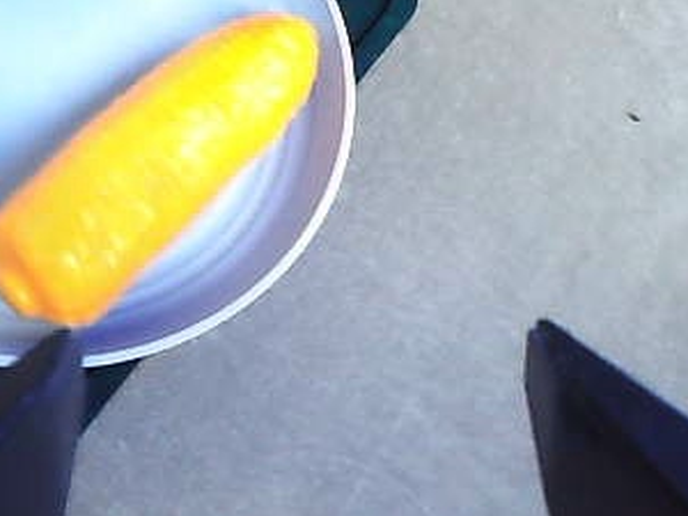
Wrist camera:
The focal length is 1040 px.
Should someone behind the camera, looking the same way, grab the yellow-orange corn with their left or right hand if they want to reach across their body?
right
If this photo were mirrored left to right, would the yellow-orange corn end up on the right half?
yes
